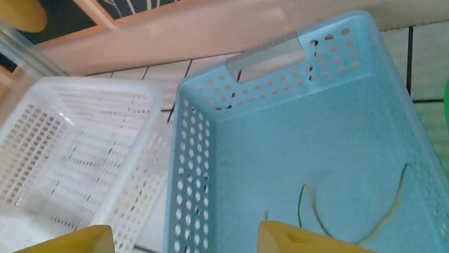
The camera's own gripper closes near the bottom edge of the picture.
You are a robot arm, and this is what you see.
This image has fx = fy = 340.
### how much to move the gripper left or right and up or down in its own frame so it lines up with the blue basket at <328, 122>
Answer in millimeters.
Right by 157 millimeters, then down by 90 millimeters.

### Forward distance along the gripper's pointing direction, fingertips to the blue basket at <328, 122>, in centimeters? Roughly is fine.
25 centimeters.

